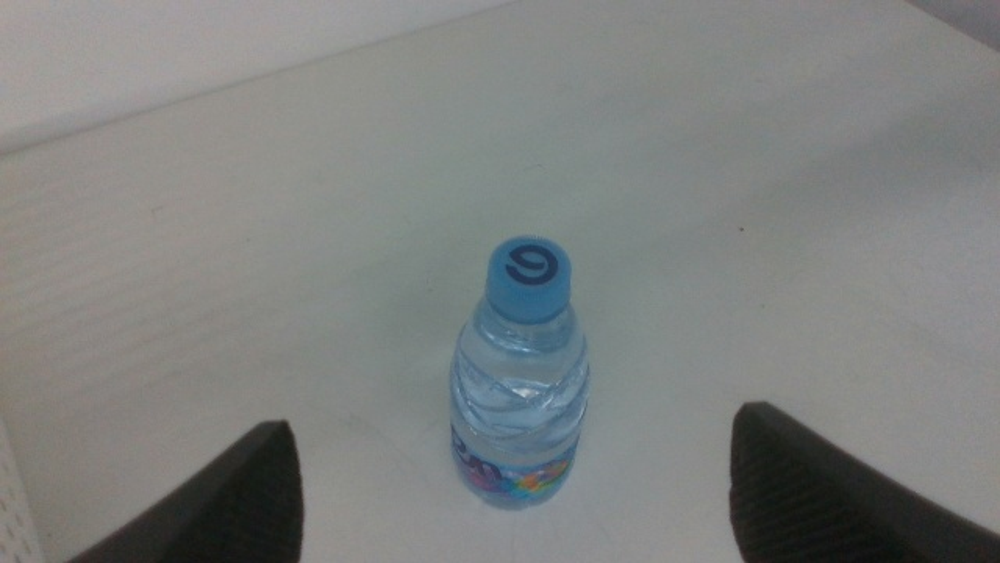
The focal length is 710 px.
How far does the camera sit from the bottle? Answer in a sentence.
Seen from the camera, the bottle lies at a depth of 0.298 metres.
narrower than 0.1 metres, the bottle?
yes
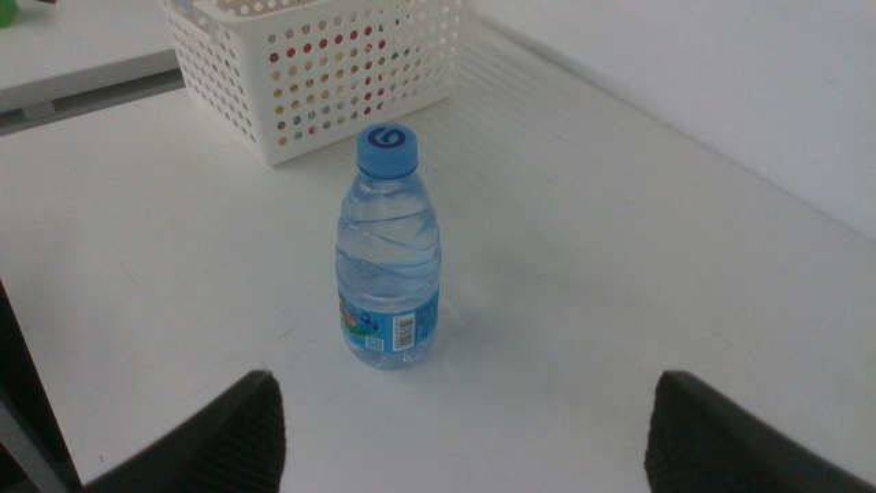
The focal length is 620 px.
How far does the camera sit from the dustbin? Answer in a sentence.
Seen from the camera, the dustbin lies at a depth of 0.547 metres.
